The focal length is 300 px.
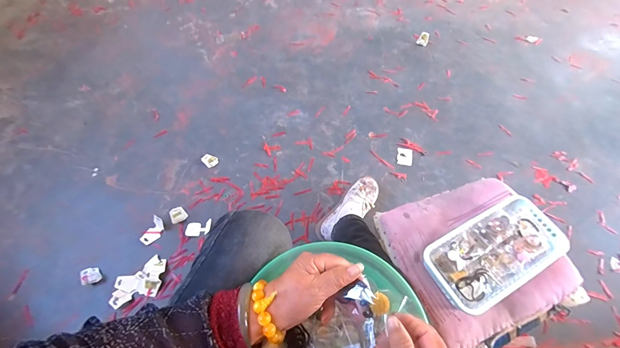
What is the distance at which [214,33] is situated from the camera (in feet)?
4.316

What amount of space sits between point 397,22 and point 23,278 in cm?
169.7

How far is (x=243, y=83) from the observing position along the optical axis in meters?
1.182

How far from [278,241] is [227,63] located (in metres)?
1.028

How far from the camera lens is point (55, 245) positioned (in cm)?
89.5

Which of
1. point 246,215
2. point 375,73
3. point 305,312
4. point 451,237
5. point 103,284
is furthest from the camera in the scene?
point 375,73

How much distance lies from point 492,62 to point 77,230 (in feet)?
5.561

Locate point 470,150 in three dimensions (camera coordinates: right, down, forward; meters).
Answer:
(0.574, -0.085, 1.063)

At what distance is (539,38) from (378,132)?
1.011m

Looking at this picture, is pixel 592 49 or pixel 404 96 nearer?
pixel 404 96

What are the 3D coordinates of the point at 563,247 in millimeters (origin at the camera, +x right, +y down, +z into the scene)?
(476, 137, 557)

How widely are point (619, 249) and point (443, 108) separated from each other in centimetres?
68.9

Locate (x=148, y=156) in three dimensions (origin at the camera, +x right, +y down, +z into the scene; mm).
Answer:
(-558, -62, 1024)

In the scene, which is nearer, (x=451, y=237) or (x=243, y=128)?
(x=451, y=237)

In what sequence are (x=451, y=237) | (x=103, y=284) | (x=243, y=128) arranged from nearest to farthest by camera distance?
(x=451, y=237), (x=103, y=284), (x=243, y=128)

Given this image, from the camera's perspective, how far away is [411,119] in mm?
1120

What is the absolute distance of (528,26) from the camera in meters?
1.440

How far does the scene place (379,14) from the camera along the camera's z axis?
143.1cm

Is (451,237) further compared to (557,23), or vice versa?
(557,23)

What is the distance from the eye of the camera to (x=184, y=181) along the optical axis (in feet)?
3.165

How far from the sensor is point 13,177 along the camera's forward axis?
0.984 meters

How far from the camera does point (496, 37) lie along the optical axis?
54.09 inches

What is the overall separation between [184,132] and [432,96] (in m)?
0.955
